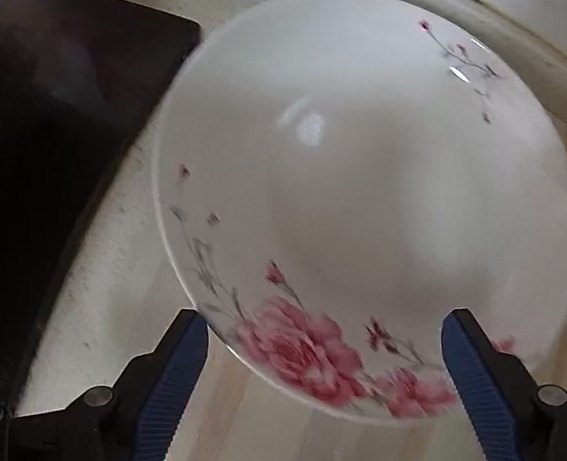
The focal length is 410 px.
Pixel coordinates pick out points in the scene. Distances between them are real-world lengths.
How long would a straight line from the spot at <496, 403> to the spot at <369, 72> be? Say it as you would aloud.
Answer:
twenty-one centimetres
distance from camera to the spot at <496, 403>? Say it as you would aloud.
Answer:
seven centimetres
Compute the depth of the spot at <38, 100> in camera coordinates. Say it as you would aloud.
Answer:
nineteen centimetres
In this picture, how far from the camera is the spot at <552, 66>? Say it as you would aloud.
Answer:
twenty-three centimetres
